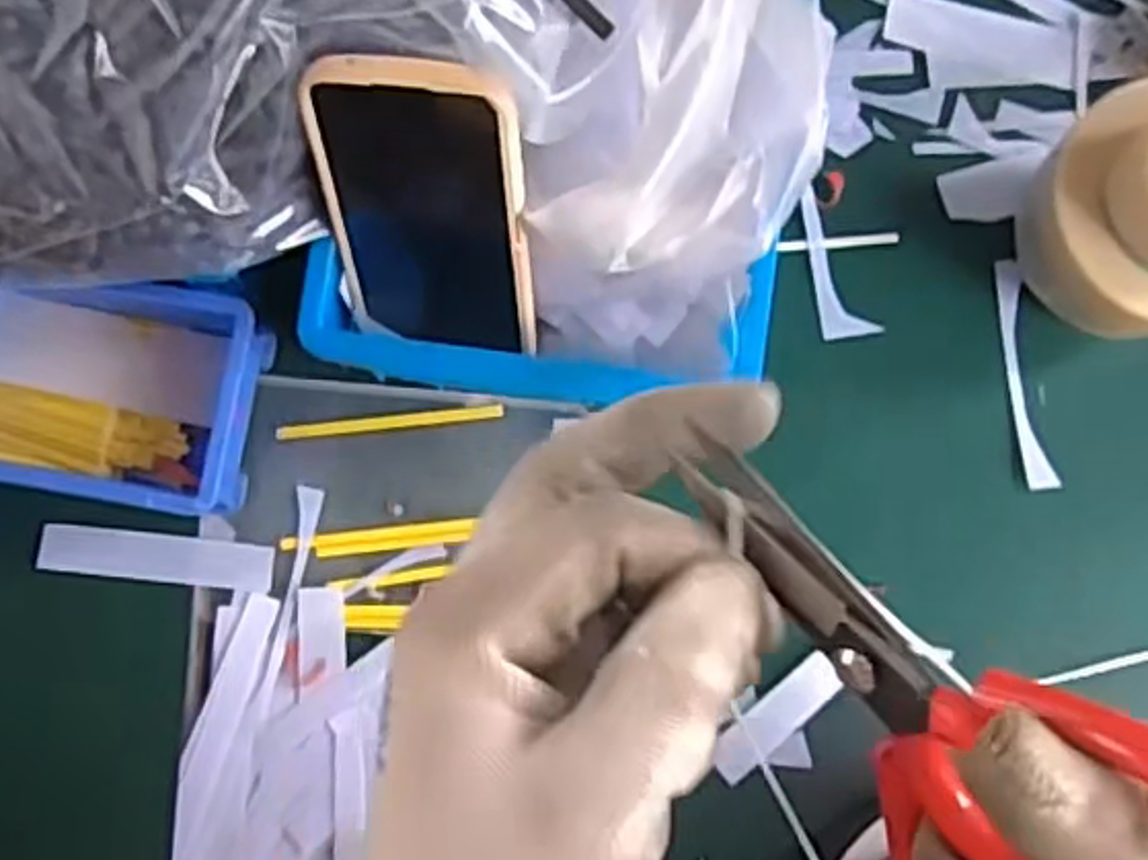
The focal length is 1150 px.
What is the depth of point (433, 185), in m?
0.468
